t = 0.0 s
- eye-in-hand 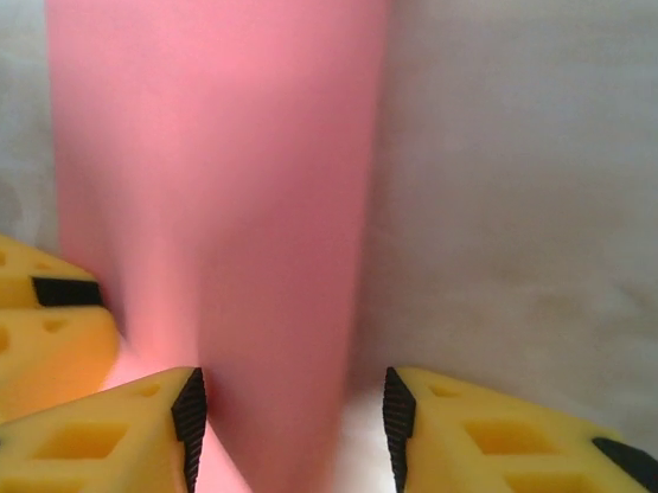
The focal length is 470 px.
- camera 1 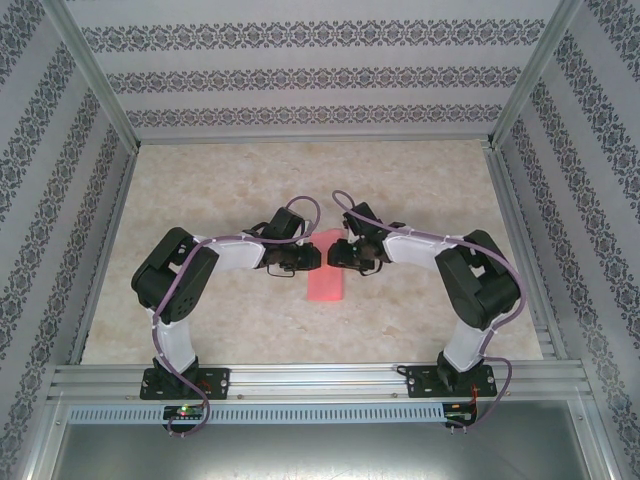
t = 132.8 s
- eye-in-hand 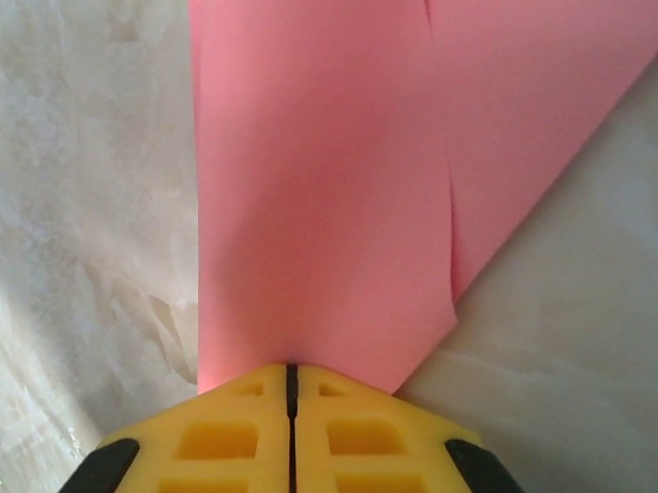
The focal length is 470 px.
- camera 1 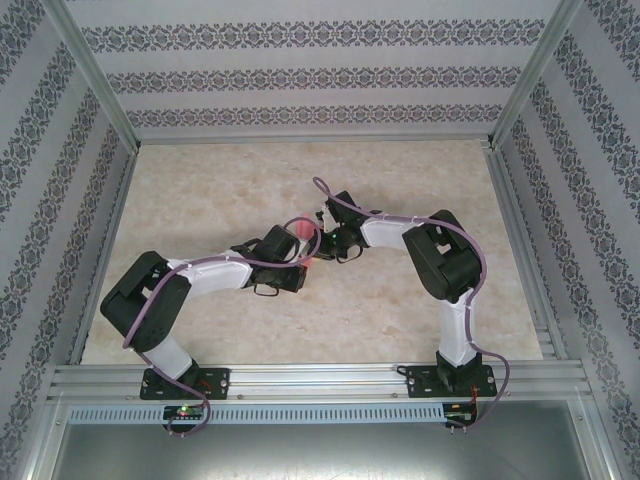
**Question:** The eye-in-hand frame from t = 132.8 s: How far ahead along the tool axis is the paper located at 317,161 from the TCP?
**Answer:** 0.005 metres.

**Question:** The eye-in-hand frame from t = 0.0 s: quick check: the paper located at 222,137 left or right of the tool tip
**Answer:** Left.

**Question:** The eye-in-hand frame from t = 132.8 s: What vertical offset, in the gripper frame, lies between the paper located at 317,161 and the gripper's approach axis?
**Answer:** 0.046 metres up.

